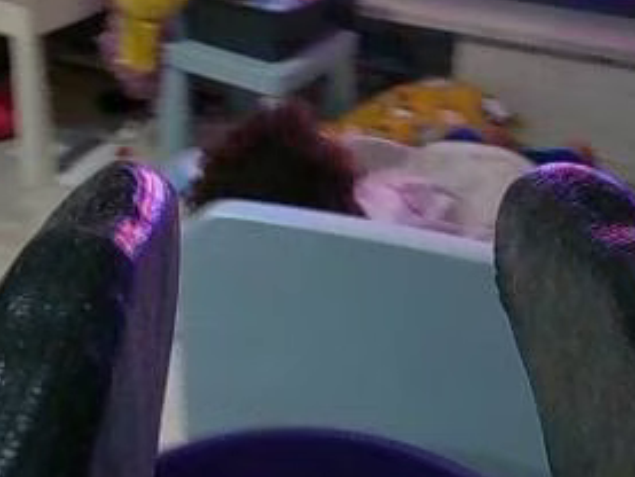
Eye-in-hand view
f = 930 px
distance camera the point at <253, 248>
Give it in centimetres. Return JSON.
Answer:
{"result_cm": 50.2}
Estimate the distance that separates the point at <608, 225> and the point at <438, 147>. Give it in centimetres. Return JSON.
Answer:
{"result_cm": 122.9}
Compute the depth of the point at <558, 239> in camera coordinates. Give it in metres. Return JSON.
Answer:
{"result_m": 0.085}
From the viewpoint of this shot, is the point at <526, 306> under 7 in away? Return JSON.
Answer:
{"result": true}
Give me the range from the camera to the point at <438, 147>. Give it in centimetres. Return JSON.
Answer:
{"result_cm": 129.4}
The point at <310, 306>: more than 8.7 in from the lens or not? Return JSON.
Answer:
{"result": true}
